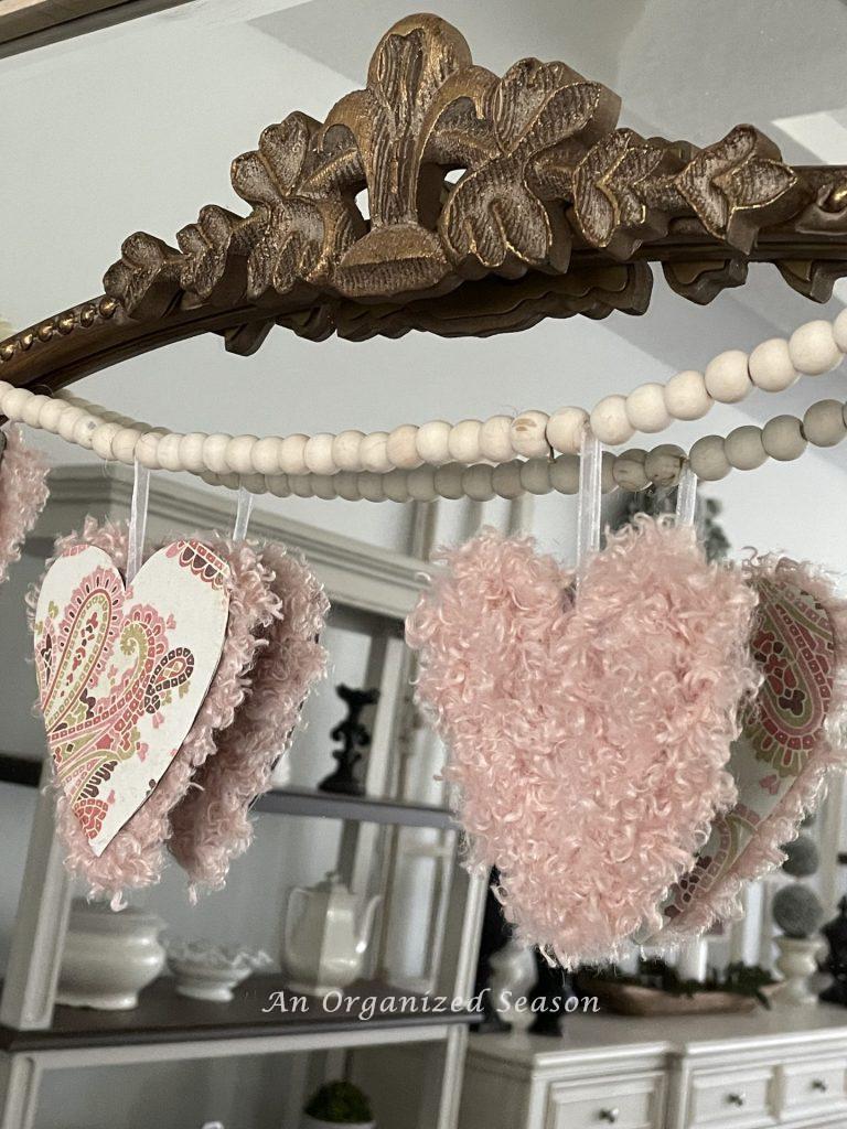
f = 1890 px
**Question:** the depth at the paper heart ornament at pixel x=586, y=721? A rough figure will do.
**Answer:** 668 millimetres.

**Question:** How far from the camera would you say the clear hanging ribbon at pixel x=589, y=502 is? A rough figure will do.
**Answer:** 679 millimetres.

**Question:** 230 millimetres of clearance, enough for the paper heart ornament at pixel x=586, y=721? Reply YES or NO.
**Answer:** YES.

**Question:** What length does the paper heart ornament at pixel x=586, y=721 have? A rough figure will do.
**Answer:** 150 millimetres.

